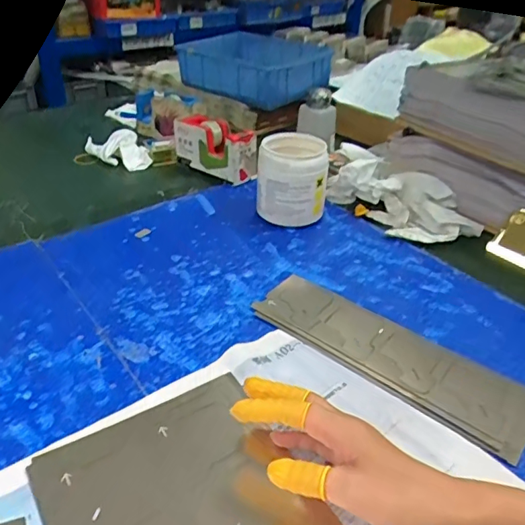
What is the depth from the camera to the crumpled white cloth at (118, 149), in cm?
87.2
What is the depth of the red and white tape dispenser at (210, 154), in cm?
81.5
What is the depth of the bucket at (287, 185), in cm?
69.4
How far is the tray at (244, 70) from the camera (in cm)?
102.2
